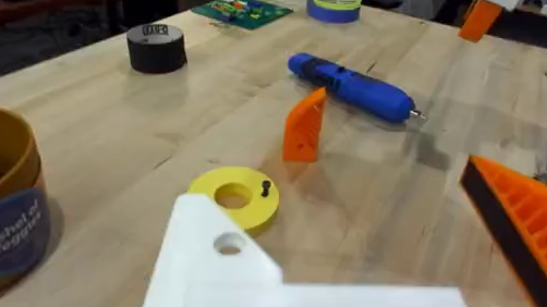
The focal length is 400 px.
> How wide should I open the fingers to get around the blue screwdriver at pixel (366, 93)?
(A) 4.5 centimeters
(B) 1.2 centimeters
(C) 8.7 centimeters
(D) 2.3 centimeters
A
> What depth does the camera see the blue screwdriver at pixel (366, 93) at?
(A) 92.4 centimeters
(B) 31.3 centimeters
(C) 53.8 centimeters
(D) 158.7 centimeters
C
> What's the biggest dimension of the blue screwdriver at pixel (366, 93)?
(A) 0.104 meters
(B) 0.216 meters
B
